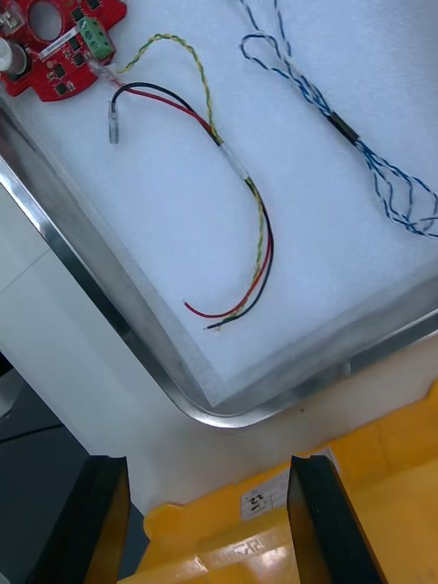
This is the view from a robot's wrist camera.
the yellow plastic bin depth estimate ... 8in
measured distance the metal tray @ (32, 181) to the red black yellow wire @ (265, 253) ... 6in
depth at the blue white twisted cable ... 8in
